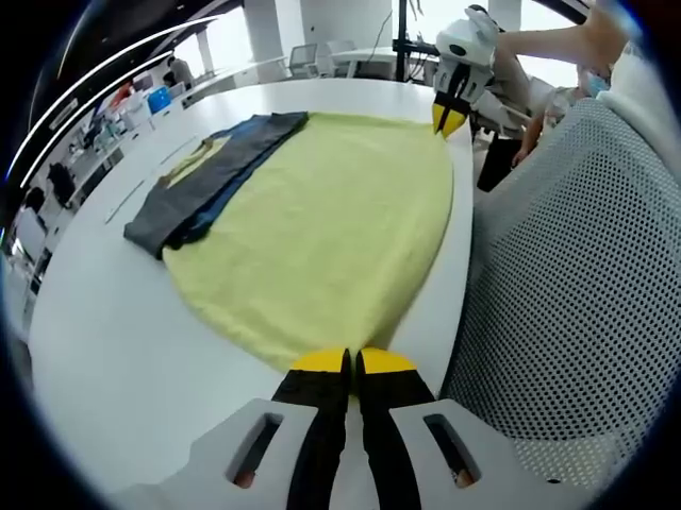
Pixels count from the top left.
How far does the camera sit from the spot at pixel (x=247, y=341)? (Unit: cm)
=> 13.2 cm
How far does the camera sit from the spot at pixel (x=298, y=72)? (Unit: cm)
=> 232.6 cm
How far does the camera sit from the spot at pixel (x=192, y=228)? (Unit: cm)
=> 18.8 cm
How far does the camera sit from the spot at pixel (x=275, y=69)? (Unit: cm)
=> 242.1 cm
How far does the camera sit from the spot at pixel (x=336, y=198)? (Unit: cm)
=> 20.6 cm
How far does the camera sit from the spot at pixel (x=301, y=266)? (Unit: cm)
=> 16.5 cm
